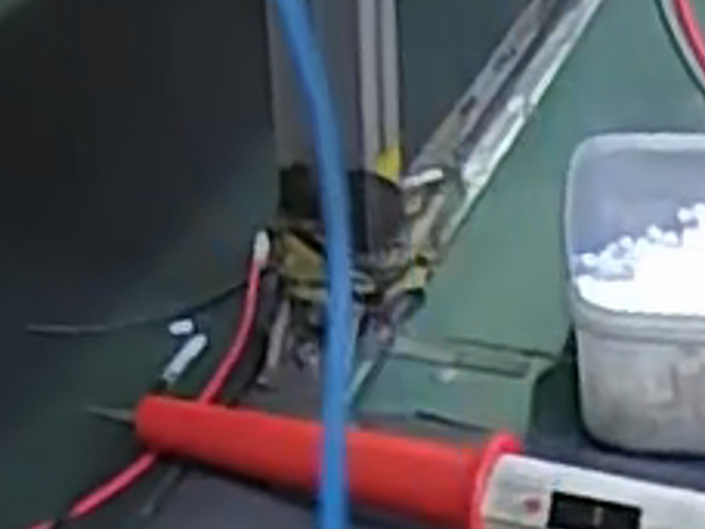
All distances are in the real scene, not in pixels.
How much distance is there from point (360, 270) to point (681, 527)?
194mm

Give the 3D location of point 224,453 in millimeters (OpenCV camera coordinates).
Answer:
(-49, 71, 661)

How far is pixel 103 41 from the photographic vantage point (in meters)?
1.161

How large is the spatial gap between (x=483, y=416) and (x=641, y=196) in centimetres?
13.1

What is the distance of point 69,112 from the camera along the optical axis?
120.4cm

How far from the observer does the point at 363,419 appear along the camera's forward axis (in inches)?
27.50

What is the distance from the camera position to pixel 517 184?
0.882 metres

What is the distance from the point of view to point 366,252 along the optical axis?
2.341 feet

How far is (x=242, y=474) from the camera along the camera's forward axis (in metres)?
0.663

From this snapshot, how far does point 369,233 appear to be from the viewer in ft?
2.344

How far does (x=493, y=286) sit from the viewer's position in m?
0.788

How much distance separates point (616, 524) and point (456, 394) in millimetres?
141

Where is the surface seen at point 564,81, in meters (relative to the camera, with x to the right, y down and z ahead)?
(0.118, -0.102, 0.974)

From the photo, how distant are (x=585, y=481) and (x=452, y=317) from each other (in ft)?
0.593

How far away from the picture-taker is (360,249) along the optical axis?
0.711 metres

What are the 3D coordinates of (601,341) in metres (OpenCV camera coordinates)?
(0.090, 0.028, 0.634)

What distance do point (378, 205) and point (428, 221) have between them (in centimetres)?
11.7
